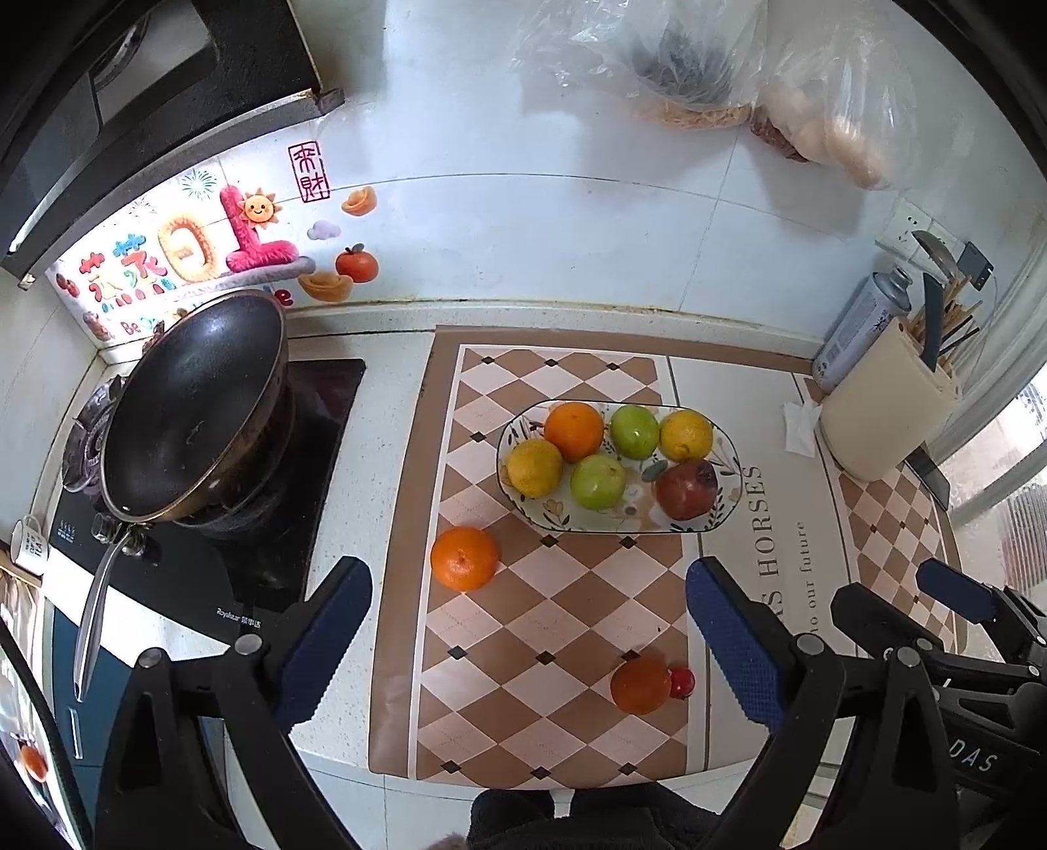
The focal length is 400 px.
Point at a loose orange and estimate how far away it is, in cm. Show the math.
Location: (464, 558)
Edge pixels: (430, 559), (500, 559)
Span in pixels = 500 − 430 = 70 px
Physical span ≈ 6.4 cm
Distance from the camera = focal length × physical span / span in pixels = 400 × 6.4 / 70 = 36.6 cm
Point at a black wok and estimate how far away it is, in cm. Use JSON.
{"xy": [189, 419], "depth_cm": 39.4}
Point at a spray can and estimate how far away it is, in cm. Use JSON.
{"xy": [857, 334], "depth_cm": 42.0}
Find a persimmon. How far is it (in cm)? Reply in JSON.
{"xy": [639, 684], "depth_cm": 28.9}
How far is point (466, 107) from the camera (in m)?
0.291
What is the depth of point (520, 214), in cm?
40.9
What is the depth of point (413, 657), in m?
0.338
